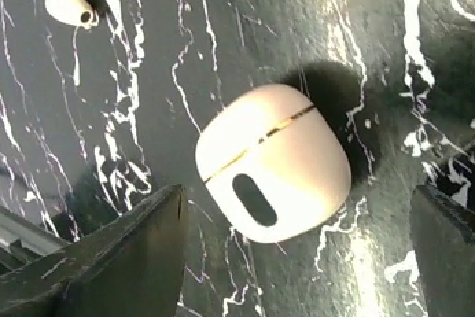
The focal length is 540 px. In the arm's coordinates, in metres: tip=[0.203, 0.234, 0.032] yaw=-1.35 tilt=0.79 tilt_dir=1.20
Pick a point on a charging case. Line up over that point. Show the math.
Charging case: pixel (273, 168)
Going straight down, the gripper lands at: (302, 194)
Gap right in the picture ≈ -0.007 m
Gap up in the picture ≈ 0.008 m
Picture right, in the arm's axes = (cos(yaw), sin(yaw)) = (cos(-1.35), sin(-1.35)) = (0.219, -0.976)
Picture up, in the arm's axes = (-sin(yaw), cos(yaw)) = (0.976, 0.219)
Move = gap right · picture right + gap up · picture up = -0.007 · (0.219, -0.976) + 0.008 · (0.976, 0.219) = (0.006, 0.009) m
New position = tip + move = (0.203, 0.234) + (0.006, 0.009) = (0.209, 0.243) m
Length of the move = √(0.006² + 0.009²) = 0.011 m
Lined up before the move (within 0.02 m)? 0.011 < 0.02, so yes
